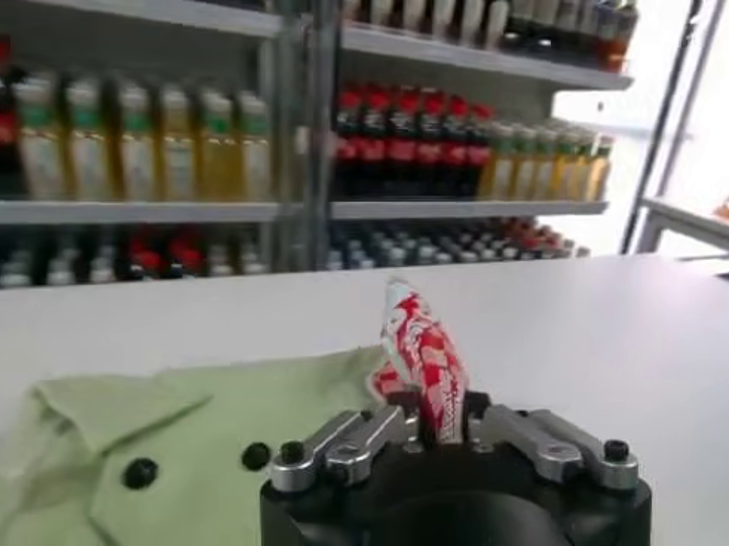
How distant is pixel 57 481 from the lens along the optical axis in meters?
0.277

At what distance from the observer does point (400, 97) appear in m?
1.131

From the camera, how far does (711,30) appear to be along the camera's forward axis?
2.067m

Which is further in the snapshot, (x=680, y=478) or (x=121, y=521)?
(x=680, y=478)

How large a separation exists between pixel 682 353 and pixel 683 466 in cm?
19.4

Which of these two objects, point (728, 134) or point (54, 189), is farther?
point (728, 134)

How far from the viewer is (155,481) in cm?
28.3

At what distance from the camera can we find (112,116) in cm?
95.3

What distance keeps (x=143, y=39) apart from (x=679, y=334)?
1.217 metres

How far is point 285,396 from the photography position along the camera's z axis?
36.2 centimetres

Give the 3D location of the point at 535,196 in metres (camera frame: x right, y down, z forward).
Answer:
(0.474, -0.212, 1.322)

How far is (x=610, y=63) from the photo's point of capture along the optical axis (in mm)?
1308

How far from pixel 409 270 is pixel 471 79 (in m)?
1.103

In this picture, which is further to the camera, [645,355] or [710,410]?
[645,355]

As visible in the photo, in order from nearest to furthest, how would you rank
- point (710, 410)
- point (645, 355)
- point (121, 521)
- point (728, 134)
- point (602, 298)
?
point (121, 521) < point (710, 410) < point (645, 355) < point (602, 298) < point (728, 134)

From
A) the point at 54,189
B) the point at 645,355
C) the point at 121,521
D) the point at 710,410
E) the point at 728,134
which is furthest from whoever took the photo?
the point at 728,134

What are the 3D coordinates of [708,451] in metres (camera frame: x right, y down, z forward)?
(0.263, 0.137, 0.347)

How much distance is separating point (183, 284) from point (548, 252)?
113.8cm

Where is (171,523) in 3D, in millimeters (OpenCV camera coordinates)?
(-99, 129, 260)

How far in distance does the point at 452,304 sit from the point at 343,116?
663 millimetres

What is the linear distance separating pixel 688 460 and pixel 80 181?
1002 millimetres

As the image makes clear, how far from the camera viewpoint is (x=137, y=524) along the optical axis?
0.257 metres

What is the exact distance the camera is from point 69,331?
41.0 cm
